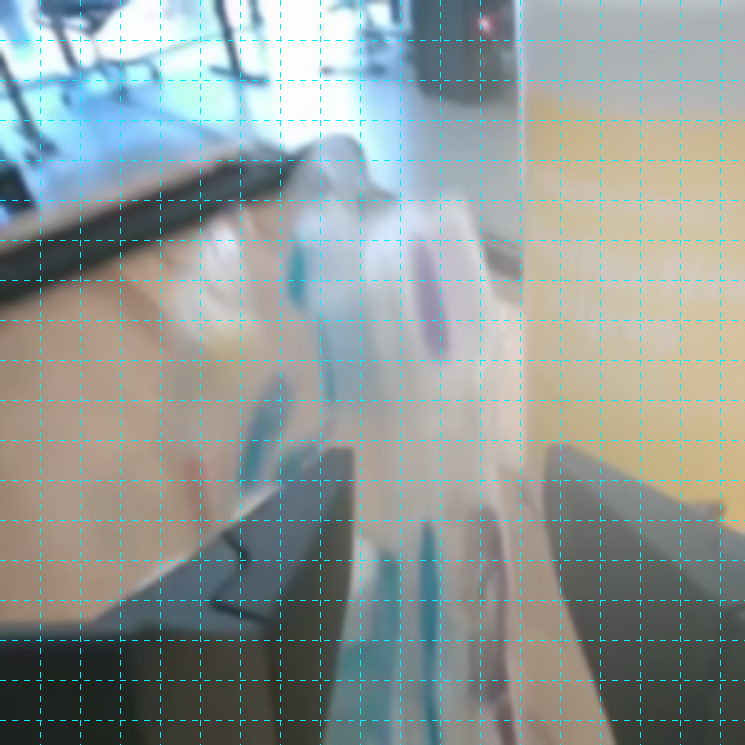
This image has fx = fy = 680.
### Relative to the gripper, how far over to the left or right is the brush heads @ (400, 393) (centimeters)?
left 1.0

